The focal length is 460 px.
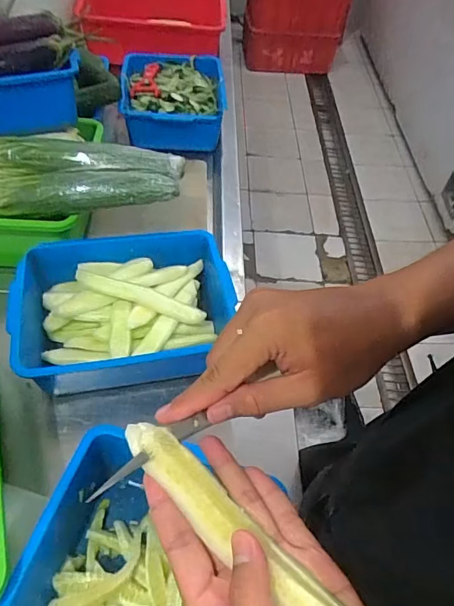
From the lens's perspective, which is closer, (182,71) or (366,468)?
(366,468)

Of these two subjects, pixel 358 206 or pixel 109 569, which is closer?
pixel 109 569

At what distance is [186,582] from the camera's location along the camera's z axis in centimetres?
24.3

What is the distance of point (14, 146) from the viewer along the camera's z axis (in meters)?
0.715

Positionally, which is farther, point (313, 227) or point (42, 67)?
point (313, 227)

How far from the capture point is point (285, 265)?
2063 millimetres

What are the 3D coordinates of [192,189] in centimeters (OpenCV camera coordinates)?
(-7.4, -24.1, 99.3)

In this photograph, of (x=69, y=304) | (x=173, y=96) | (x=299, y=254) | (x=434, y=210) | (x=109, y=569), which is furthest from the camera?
(x=434, y=210)

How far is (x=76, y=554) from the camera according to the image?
1.656 ft

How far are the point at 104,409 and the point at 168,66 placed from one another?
2.812 feet

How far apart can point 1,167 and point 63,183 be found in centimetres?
10.1

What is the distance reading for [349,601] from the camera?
251mm

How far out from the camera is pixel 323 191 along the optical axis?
2.450 meters

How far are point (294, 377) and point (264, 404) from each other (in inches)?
1.05

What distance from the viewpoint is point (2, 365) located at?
69.5cm

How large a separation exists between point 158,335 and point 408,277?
1.393 ft

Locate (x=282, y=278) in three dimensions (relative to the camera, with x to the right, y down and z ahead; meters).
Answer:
(0.244, -0.106, 2.024)

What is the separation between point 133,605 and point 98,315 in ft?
1.253

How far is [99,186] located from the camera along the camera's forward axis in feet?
2.275

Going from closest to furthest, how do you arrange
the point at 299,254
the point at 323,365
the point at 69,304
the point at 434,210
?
the point at 323,365 → the point at 69,304 → the point at 299,254 → the point at 434,210

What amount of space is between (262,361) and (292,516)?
9.6 centimetres

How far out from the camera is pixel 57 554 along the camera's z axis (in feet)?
1.608

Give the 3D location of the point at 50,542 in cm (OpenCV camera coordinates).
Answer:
(-19.0, 25.9, 48.9)
